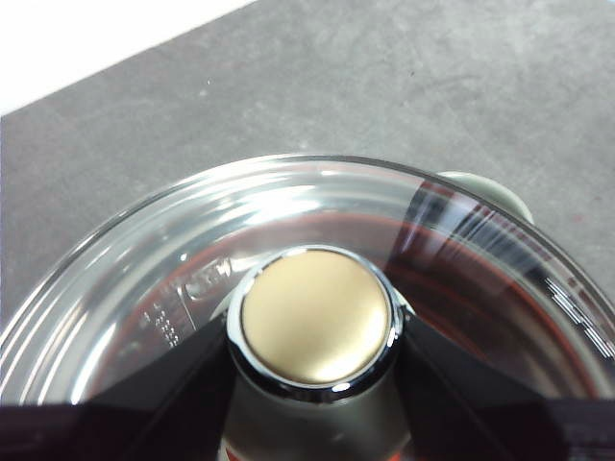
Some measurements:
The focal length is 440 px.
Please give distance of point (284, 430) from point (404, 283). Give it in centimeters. 10.3 centimeters
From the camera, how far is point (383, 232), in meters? 0.196 meters
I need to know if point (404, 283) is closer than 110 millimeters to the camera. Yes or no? no
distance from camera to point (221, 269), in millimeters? 194 millimeters
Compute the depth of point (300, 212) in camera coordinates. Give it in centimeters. 20.1 centimeters
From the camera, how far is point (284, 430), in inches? 4.3 inches
